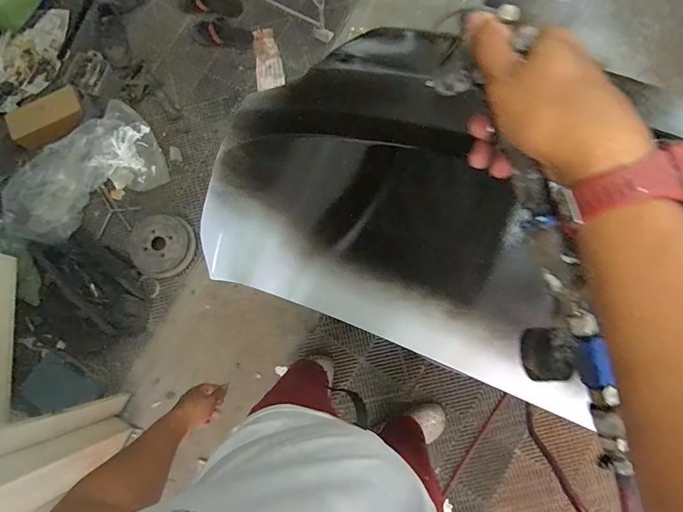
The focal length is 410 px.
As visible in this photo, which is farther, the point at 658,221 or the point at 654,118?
the point at 654,118

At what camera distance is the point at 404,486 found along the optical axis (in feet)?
1.414

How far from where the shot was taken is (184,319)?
1490 millimetres

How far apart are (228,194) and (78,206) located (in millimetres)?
1150

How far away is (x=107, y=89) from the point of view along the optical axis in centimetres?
162.0

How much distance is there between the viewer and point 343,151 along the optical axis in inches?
24.33

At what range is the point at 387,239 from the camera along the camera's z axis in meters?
0.661

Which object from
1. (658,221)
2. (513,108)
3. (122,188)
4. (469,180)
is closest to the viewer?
(658,221)

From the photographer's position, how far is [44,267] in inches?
54.50

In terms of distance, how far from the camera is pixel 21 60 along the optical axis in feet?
5.283

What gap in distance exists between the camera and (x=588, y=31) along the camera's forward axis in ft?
5.647

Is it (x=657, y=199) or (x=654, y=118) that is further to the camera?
(x=654, y=118)

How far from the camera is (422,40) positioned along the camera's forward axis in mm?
626

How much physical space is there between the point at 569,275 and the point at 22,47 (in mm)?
2122

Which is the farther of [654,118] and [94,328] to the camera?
[94,328]

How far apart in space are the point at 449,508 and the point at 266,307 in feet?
3.025

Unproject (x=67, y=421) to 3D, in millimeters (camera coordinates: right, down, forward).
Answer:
(-748, 451, 1080)

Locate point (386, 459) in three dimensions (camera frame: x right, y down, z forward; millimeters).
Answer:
(51, 234, 472)

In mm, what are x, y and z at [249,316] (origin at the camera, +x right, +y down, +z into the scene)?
(-347, 226, 1507)

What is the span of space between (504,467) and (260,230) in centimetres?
125.5

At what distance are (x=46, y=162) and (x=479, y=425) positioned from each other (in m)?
1.770

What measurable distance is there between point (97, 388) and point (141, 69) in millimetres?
1246

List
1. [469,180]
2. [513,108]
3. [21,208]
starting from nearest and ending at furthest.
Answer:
[513,108] → [469,180] → [21,208]
